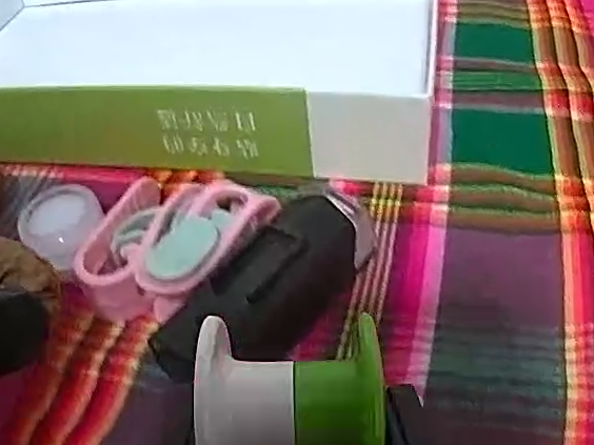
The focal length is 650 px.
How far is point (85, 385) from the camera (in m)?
0.167
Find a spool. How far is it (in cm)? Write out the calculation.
Location: (249, 407)
Edge pixels: (195, 408), (384, 405)
Apparent size = sqrt((384 - 195)**2 + (408 - 405)**2) = 189 px
Real size ~ 2.9 cm
Depth = focal length * real size / apparent size = 650 * 2.9 / 189 = 10.0 cm
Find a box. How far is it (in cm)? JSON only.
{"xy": [278, 56], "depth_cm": 27.3}
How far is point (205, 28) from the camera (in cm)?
29.8
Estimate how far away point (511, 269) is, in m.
0.181
